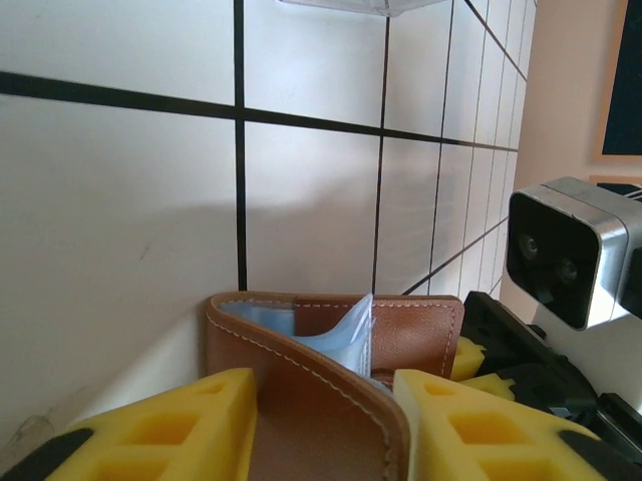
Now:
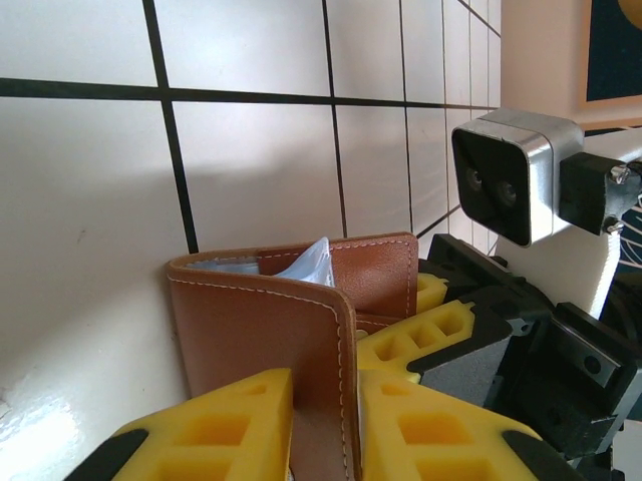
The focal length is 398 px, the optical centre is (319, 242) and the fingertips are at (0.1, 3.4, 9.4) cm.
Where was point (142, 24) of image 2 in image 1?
[230, 38]
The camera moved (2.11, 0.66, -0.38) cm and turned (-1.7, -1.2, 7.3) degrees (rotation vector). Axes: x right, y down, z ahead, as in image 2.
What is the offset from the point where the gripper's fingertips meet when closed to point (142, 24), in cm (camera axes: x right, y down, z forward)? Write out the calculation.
In image 1: (230, 38)
Lens distortion: small
Corrected for the turn = (230, 38) rotated by (1.7, 1.2, -7.3) degrees = (211, 37)
Shift in x = 211 − 142 = 69 px
Pixels from centre = 211 − 319 = -108 px
Depth = (focal length × move right − pixels from centre × move ahead) / shift = (398 × 2.11 − (-108) × (-0.38)) / 69 = (839.78 − 41.04) / 69 = 798.74 / 69 = 11.6 cm
Right of the camera ≈ -5.2 cm
Down from the camera ≈ -6.5 cm
Offset = (right, down, depth) − fingertips = (-5.2, -6.5, 11.6) − (0.1, 3.4, 9.4) = (-5.3, -9.9, 2.2) cm
Between the fingers? no
